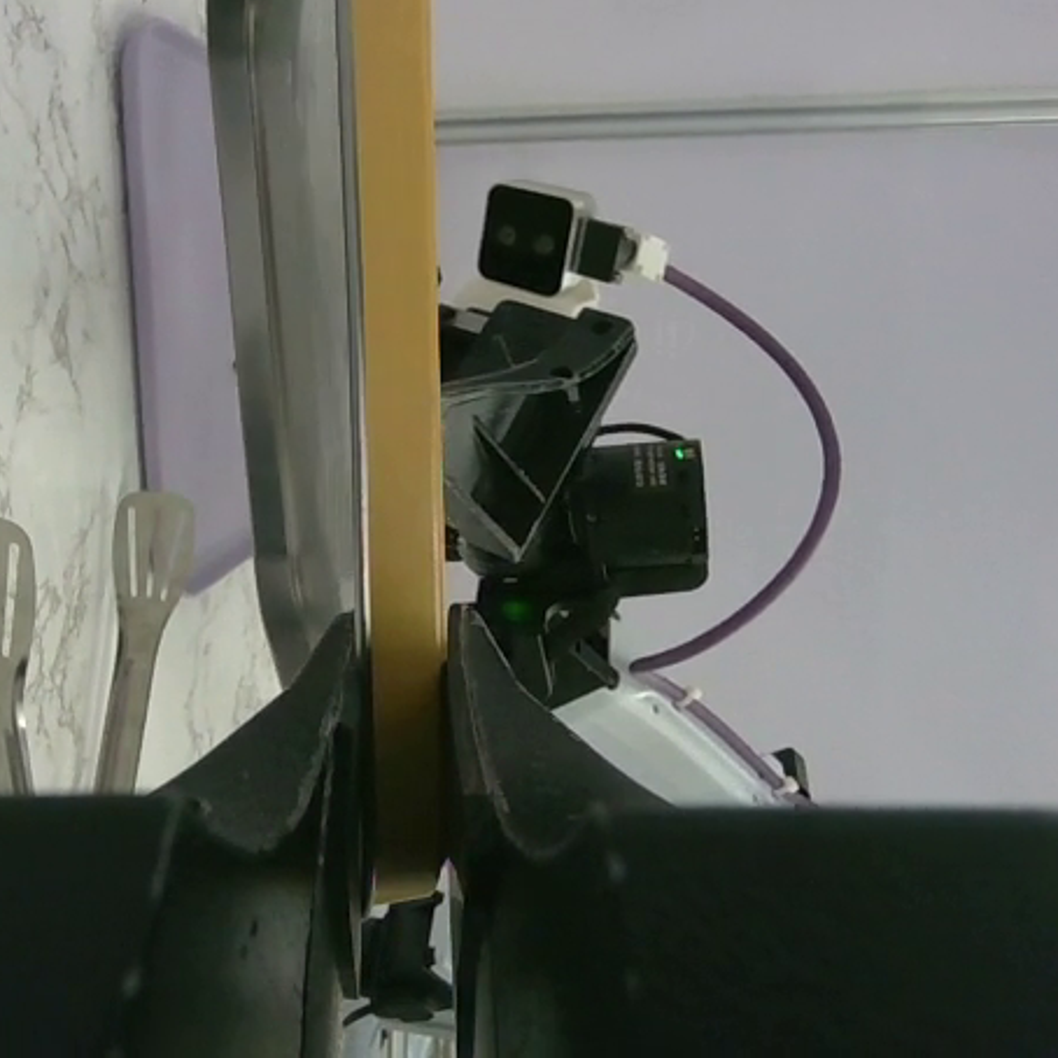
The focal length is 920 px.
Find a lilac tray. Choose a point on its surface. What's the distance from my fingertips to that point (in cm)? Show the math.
Where the fingertips would meet: at (406, 617), depth: about 14.9 cm
Lilac tray: at (178, 243), depth: about 50.8 cm
Ahead = object depth - fingertip depth = 50.8 - 14.9 = 35.9 cm
Right of the fingertips: about -13.1 cm
Down from the fingertips: about -16.3 cm
Distance = sqrt(ahead^2 + right^2 + down^2) = sqrt(35.9^2 + (-13.1)^2 + (-16.3)^2) = 41.5 cm
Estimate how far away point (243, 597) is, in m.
0.63
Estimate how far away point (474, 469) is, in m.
0.30
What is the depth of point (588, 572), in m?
0.42
